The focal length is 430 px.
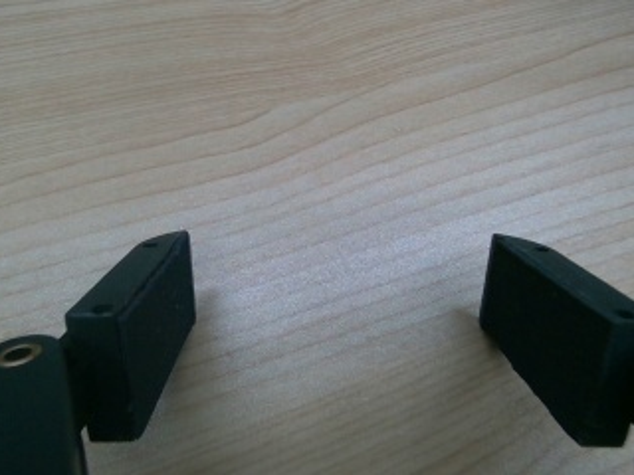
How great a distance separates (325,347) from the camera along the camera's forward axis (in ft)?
0.336

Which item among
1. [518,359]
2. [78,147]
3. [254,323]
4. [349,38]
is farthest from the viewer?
[349,38]

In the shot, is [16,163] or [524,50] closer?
[16,163]

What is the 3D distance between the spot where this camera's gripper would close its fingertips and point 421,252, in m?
0.024

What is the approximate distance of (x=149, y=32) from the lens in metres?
0.155

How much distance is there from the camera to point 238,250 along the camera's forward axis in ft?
0.372

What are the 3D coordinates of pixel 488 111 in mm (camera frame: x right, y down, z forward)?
(56, -41, 142)

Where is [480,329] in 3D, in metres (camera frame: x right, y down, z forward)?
(0.040, 0.022, 0.106)

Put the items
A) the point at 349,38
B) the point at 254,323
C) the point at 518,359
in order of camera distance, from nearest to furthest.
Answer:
the point at 518,359 < the point at 254,323 < the point at 349,38

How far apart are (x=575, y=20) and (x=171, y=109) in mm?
154

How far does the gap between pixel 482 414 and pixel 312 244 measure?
0.057 m

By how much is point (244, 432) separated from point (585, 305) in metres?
0.070

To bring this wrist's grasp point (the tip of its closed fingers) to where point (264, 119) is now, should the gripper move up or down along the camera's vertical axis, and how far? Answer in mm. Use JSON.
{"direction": "up", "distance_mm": 45}

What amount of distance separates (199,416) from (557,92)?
149 millimetres

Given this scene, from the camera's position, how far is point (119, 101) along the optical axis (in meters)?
0.137

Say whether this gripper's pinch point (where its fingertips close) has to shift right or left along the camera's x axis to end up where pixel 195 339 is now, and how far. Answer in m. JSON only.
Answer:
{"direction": "left", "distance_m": 0.034}

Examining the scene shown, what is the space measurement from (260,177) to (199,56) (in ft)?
0.190

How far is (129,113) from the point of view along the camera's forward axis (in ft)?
0.443

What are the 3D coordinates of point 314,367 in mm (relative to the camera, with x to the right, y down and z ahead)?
(-1, 30, 100)

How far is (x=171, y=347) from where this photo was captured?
7.8 centimetres

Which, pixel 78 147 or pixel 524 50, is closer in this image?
pixel 78 147

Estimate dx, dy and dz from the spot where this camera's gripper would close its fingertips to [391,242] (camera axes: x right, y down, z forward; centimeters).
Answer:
(1.6, -0.6, 0.3)

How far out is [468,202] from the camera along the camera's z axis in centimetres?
12.4

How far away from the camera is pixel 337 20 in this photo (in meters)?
0.162

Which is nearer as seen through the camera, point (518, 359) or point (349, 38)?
point (518, 359)

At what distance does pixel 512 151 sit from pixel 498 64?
0.131ft

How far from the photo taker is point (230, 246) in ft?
0.374
